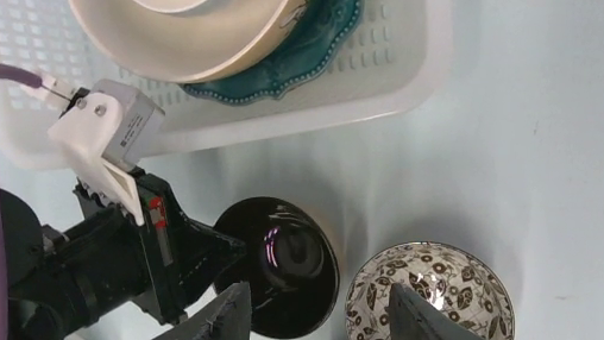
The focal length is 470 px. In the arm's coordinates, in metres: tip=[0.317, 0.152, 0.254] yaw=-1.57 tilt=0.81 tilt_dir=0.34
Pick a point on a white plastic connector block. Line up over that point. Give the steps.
White plastic connector block: at (107, 127)
Where the gripper would land: (421, 220)
Gap right in the picture ≈ -0.139 m
Gap up in the picture ≈ 0.062 m
Picture right, in the arm's axes = (cos(yaw), sin(yaw)) = (cos(-1.57), sin(-1.57)) = (0.001, -1.000)
Picture up, in the arm's axes = (-sin(yaw), cos(yaw)) = (1.000, 0.001)
Move = gap right × picture right + gap up × picture up = -0.139 × (0.001, -1.000) + 0.062 × (1.000, 0.001) = (0.062, 0.139) m
Goal = tip + move = (0.317, 0.152) + (0.062, 0.139) = (0.379, 0.291) m
Distance to move = √(0.062² + 0.139²) = 0.152 m
Lined up before moving (within 0.02 m)? 0.152 ≥ 0.02, so no
